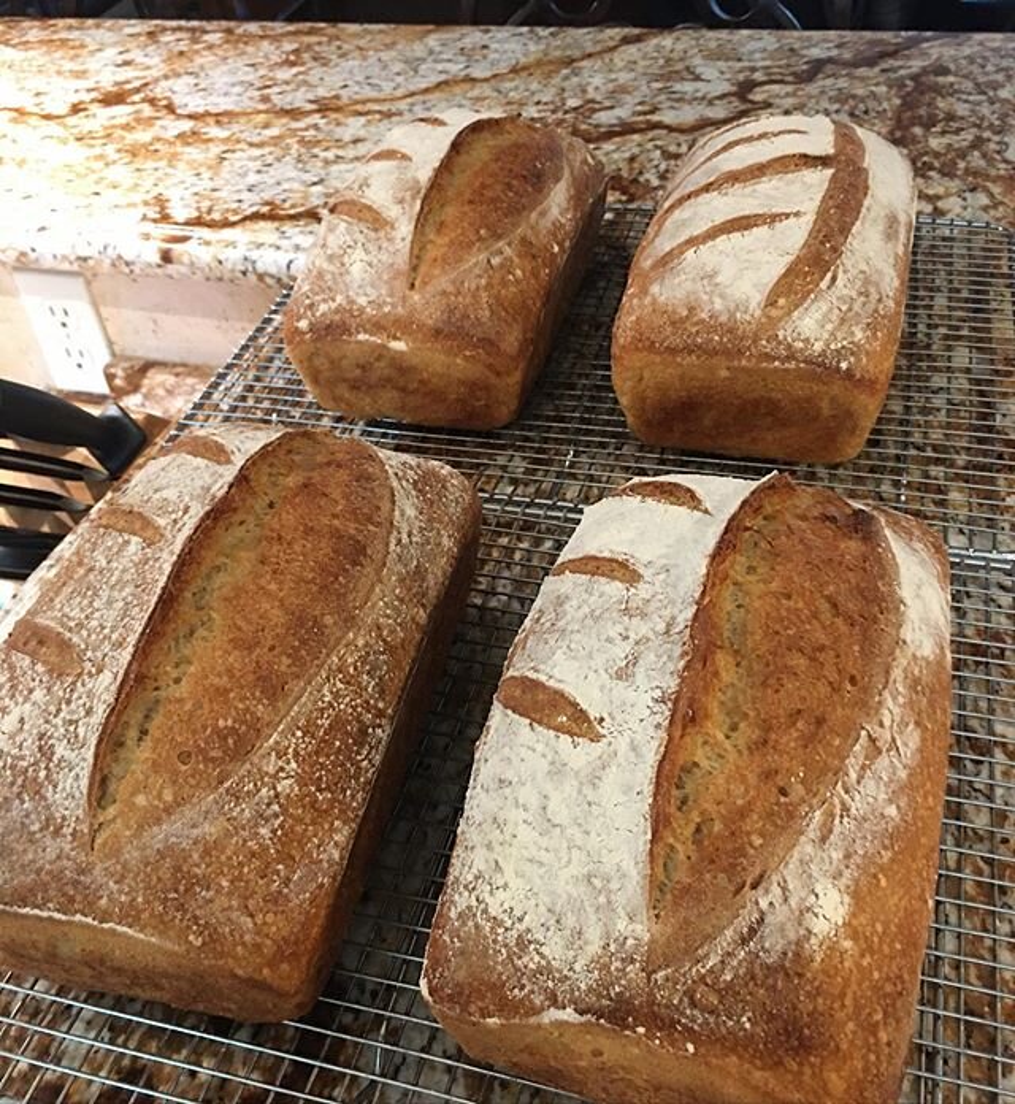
<question>Need depth of the white electrical outlet from the camera. (in cm)</question>
<answer>120.7cm</answer>
<question>Depth ordering question: pixel (541, 754) in front of pixel (793, 437) relative to the camera?</question>
<answer>yes</answer>
<question>How far from the white electrical outlet near (65, 329) is pixel (814, 609)? (in cm)</question>
<answer>72.1cm</answer>
<question>Give me the range from the camera to pixel (898, 603). (in cm)</question>
<answer>70.0cm</answer>
<question>Report the depth value at pixel (814, 609). (in cm)</question>
<answer>69.2cm</answer>
